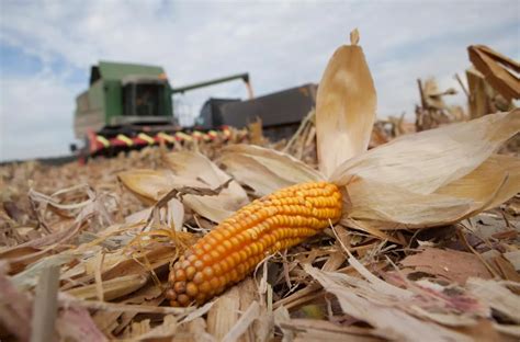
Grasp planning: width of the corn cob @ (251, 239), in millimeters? Approximately 44 mm.
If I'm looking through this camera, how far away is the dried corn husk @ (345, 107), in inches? Approximately 20.6 in.
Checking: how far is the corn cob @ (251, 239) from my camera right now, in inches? Approximately 17.8 in.
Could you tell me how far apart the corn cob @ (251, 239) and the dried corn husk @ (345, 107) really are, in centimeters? Approximately 16.2 cm.
